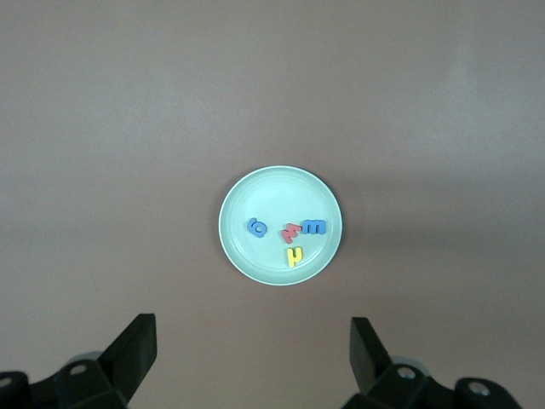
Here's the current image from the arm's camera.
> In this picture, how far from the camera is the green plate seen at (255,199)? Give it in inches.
21.6 inches from the camera.
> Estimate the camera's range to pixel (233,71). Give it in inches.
The depth is 20.3 inches.
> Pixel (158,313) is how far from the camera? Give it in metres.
Pixel (158,313) sits about 0.592 metres away.
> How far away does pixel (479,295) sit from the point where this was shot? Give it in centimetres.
Pixel (479,295) sits about 57.9 centimetres away.
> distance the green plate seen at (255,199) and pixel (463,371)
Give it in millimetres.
Close to 500 millimetres.
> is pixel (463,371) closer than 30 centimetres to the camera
no
